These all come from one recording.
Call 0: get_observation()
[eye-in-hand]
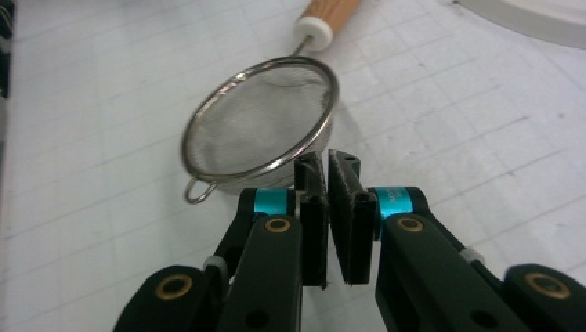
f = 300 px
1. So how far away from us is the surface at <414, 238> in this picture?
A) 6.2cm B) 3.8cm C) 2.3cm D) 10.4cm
A
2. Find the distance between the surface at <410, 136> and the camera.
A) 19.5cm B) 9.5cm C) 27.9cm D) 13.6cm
D
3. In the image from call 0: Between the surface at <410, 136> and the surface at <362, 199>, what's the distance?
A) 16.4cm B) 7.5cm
B
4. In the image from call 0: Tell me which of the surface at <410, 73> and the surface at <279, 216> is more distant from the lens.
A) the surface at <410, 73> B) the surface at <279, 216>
A
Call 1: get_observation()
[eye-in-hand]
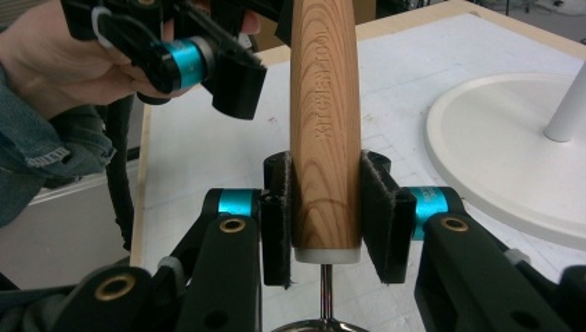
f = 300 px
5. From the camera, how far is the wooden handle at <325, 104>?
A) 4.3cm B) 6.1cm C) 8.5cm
C
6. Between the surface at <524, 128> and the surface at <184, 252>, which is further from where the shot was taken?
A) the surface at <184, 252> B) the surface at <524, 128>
B
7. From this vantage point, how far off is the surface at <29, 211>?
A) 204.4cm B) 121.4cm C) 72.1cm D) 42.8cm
B
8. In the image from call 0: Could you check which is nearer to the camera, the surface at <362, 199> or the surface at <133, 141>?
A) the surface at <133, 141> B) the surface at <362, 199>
B
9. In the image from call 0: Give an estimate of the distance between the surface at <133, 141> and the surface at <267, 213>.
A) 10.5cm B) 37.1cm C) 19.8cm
A
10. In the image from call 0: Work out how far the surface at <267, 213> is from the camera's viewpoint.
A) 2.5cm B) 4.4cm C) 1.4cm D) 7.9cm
D
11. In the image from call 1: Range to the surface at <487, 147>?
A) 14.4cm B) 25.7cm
B
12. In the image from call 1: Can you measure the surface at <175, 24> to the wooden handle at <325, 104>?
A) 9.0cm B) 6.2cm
B
